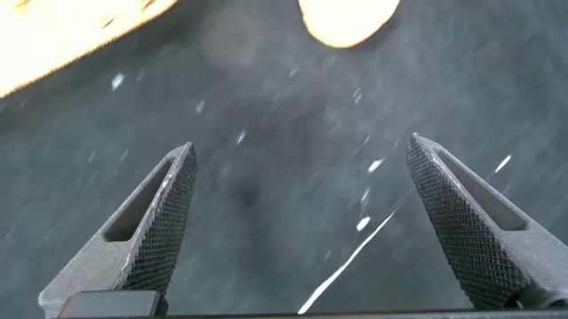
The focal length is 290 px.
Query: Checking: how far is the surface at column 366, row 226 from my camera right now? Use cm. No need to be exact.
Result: 21
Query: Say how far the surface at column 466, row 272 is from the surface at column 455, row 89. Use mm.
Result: 223
